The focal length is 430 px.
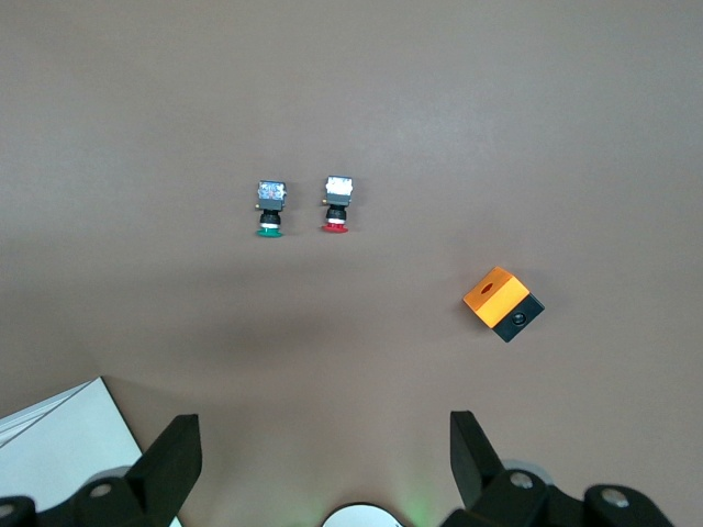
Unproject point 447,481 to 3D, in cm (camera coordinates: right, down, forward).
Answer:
(15.7, 36.4, 71.0)

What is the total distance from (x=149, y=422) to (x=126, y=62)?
0.557m

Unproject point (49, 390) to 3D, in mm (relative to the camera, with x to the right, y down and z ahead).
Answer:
(-498, 205, 689)

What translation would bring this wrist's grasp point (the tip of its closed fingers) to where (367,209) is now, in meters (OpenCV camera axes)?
(0.030, -0.142, 0.464)

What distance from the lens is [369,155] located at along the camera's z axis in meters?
0.614

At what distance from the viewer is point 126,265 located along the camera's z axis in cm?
65.0

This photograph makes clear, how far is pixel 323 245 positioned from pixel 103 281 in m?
0.347

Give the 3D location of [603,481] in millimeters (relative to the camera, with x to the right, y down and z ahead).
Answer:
(418, 363, 706)

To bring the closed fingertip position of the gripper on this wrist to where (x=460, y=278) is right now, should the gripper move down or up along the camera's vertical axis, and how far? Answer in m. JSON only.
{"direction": "up", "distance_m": 0.040}

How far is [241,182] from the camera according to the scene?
624 mm

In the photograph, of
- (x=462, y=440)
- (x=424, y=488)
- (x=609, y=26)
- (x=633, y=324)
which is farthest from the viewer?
(x=424, y=488)

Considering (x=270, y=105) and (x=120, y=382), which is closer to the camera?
(x=270, y=105)

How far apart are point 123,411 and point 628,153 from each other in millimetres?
878

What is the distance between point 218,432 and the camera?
699mm

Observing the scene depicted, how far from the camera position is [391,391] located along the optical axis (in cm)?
68.1

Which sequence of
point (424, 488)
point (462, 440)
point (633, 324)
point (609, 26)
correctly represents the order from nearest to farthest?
point (462, 440), point (609, 26), point (633, 324), point (424, 488)

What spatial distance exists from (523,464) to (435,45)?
26.33 inches

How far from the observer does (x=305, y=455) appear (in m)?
0.705

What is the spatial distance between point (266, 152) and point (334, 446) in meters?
0.481

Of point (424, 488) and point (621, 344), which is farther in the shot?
point (424, 488)

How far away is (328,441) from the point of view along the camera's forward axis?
70.0 cm

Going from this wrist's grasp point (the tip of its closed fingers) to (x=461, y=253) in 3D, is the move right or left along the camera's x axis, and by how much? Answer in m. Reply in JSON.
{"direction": "right", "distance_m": 0.172}

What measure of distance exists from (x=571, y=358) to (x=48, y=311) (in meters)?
0.828

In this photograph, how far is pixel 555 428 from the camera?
27.12 inches

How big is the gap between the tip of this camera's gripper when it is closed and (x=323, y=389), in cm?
53.8

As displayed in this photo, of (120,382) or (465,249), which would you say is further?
(120,382)

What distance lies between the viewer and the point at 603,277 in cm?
64.1
